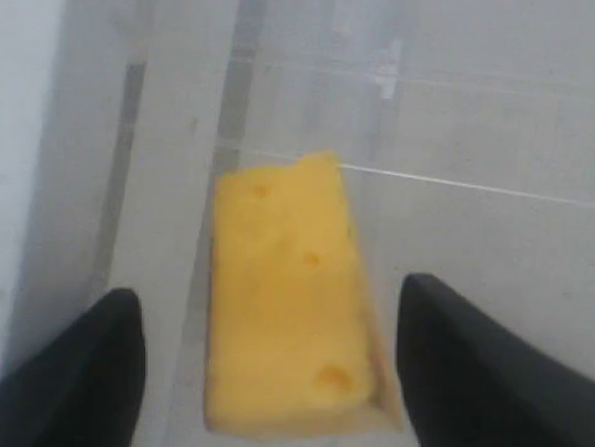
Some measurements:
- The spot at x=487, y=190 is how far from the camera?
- 11.8 inches
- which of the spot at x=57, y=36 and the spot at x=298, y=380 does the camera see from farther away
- the spot at x=298, y=380
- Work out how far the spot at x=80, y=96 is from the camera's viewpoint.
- 4.0 inches
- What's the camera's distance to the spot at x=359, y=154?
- 12.4 inches
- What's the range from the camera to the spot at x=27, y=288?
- 3.8 inches
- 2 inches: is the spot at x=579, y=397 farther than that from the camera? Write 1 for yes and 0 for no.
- 1
